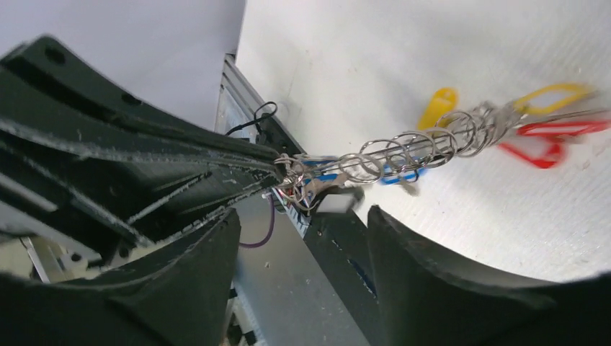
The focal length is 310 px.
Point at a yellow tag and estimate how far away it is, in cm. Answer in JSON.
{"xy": [552, 97], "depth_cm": 21.4}
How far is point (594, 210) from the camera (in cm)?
20.4
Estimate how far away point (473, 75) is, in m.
0.256
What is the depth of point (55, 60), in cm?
14.0
